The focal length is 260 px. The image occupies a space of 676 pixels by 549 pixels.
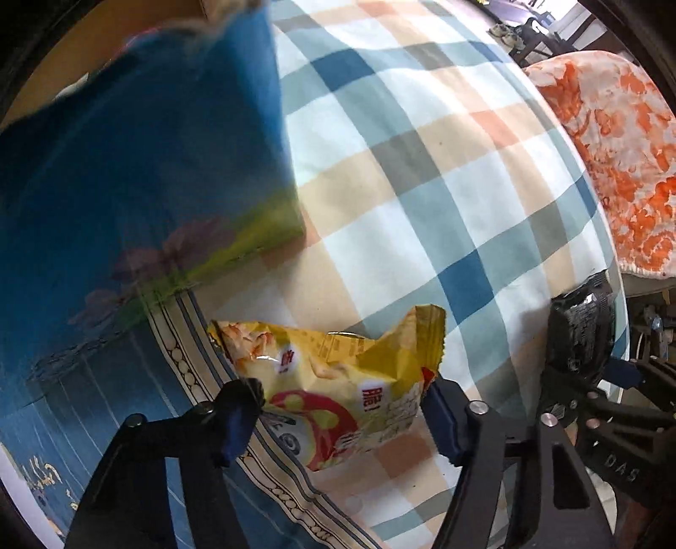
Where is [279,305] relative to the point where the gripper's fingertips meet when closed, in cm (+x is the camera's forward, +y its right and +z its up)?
(0.0, -3.2, 2.5)

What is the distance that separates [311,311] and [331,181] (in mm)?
69

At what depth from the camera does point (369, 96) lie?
0.421 feet

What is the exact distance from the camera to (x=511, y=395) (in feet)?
0.458

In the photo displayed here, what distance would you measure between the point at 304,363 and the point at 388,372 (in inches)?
1.15

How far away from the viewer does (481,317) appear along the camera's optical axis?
135mm

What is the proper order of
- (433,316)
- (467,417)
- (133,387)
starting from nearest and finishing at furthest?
(467,417) → (433,316) → (133,387)

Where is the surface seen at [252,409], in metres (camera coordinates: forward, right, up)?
(0.087, -0.034, -0.047)

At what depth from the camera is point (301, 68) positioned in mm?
129

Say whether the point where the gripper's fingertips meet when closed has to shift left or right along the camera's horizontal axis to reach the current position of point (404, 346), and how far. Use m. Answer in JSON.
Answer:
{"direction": "right", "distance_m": 0.023}

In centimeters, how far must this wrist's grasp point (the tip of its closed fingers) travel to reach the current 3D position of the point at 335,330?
1.3

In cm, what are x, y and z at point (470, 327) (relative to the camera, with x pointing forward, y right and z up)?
(13.5, 7.3, -2.4)

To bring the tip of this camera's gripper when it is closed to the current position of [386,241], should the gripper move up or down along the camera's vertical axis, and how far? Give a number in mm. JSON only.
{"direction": "up", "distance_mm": 58}

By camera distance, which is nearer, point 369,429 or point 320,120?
point 369,429

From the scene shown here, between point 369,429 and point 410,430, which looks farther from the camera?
point 410,430

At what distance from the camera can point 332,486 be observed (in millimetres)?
136

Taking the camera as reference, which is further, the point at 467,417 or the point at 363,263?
the point at 363,263

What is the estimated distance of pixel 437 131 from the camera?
0.426 feet

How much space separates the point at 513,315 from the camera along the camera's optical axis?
0.447 feet

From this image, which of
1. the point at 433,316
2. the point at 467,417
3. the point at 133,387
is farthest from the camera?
the point at 133,387

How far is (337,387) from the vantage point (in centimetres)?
8.0

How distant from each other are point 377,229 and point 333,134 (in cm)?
6.3

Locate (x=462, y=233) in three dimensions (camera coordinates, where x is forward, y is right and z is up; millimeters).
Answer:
(132, 67, 29)

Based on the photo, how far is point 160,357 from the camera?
5.20 inches

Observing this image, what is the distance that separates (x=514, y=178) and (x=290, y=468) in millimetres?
238

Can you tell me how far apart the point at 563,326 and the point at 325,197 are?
0.160 m

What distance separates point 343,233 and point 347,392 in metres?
0.079
